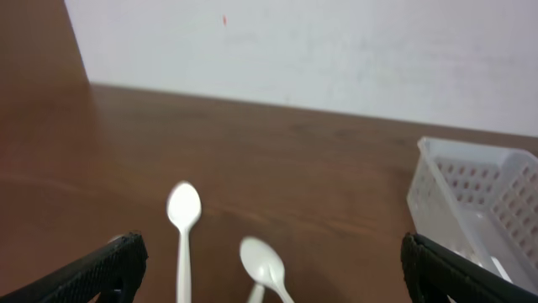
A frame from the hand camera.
Query: Which way should I slide the crop box to centre the white bin near (473,194), left or right?
Result: right
Query: Which vertical rule-of-thirds line is the white bin near (473,194) nearer to: right or left?
Result: right
